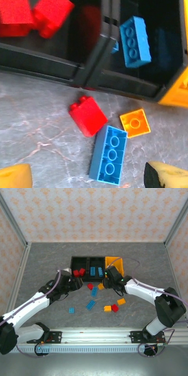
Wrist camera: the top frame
fingertips to the long blue lego at [109, 153] = 16.4cm
fingertips to the small orange lego at [135, 122] = 19.4cm
fingertips to the red lego at [88, 116] = 15.1cm
